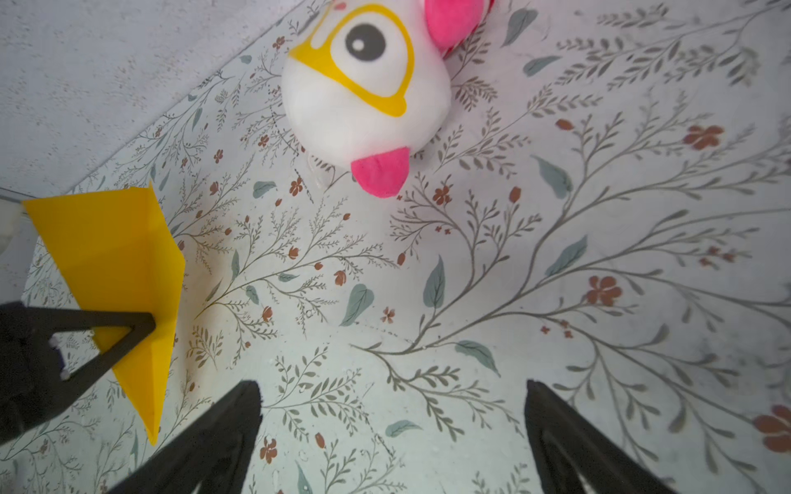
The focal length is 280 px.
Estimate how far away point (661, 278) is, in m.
0.14
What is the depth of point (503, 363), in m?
0.16
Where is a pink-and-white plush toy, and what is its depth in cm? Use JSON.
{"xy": [363, 85], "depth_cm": 15.0}
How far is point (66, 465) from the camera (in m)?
0.31
